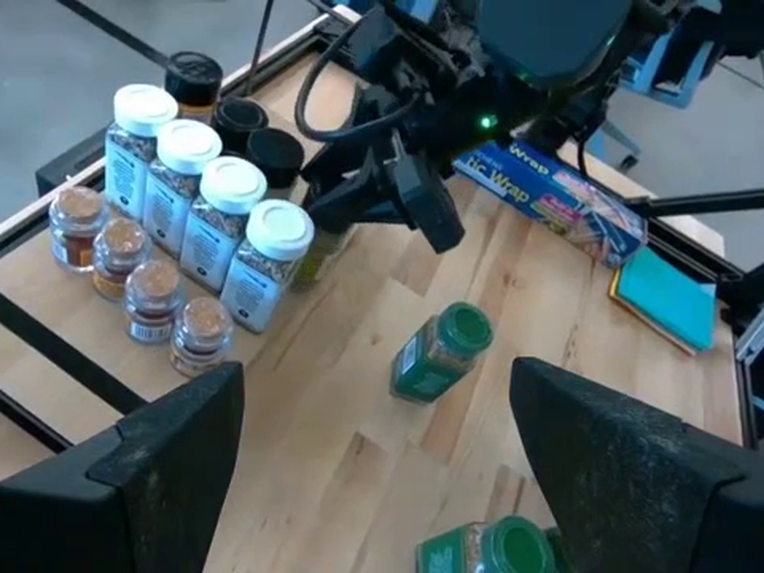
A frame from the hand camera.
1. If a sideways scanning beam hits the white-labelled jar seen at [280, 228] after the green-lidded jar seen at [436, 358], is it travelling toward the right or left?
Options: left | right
left
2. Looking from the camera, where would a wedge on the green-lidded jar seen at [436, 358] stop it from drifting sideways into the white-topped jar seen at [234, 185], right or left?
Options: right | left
left
